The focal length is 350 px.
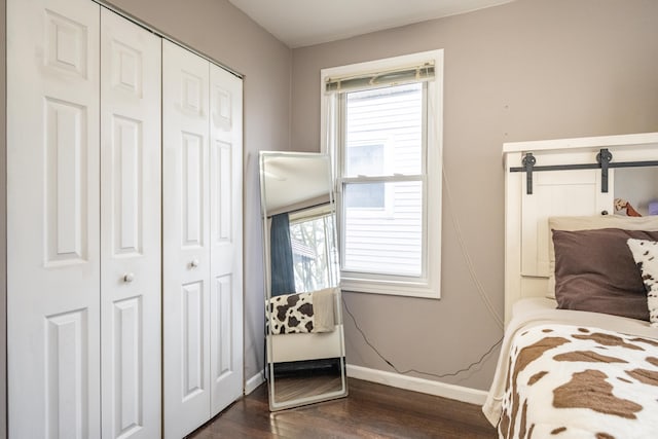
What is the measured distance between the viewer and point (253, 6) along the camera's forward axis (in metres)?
2.23

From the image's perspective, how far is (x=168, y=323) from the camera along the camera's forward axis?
5.88 feet

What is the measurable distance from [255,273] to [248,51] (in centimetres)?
152

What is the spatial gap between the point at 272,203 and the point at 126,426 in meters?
1.44

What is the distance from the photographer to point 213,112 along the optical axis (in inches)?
81.3

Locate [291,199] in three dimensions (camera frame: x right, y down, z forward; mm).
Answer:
(-265, -138, 2455)

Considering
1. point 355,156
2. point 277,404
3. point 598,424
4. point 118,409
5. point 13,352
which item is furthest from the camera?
point 355,156

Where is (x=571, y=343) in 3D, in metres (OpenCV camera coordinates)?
(0.74, 0.38, 1.06)

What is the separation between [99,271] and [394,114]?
206 cm

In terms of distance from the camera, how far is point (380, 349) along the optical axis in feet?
8.36

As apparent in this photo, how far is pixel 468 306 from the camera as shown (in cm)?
230

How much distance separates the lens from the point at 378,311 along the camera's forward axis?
256 cm

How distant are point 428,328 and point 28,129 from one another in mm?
2372

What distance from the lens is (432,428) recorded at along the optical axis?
1.99 m

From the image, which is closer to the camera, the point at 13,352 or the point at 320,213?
the point at 13,352

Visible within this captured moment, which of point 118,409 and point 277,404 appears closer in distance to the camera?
point 118,409

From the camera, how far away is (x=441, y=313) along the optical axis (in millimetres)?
2377

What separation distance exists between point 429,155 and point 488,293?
992mm

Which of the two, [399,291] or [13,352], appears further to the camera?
[399,291]

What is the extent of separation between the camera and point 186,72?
189cm

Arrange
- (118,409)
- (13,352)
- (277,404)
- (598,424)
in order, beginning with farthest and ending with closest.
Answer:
1. (277,404)
2. (118,409)
3. (13,352)
4. (598,424)

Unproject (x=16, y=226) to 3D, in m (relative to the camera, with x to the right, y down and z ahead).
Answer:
(-1.08, 0.03, 1.21)

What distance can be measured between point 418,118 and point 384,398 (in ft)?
6.32
